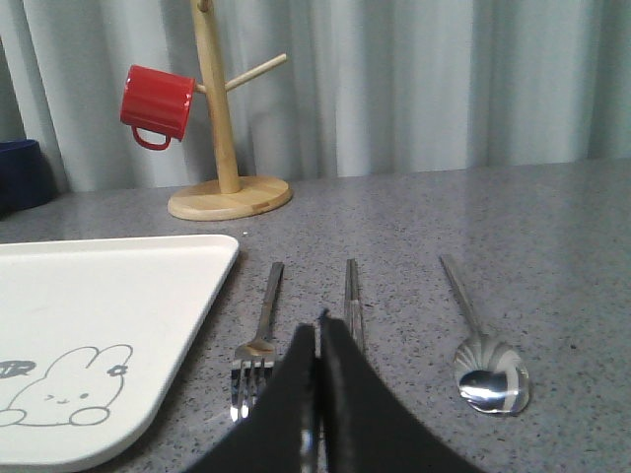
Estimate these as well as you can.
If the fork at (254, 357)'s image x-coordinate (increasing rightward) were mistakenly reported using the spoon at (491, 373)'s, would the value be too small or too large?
too large
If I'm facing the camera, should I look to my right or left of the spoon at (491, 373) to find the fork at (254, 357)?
right
